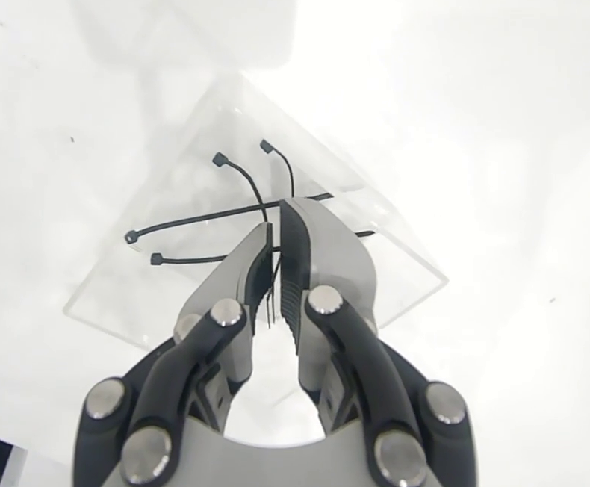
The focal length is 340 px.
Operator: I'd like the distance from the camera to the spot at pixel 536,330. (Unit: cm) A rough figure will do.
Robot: 20 cm
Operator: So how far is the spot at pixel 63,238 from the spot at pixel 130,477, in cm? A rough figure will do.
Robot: 12 cm
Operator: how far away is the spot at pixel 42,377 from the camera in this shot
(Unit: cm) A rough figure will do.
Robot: 20 cm
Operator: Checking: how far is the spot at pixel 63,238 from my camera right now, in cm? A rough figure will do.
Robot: 14 cm
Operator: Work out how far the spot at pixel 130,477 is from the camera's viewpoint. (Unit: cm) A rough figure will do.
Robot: 6 cm
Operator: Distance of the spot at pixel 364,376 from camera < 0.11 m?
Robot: Yep
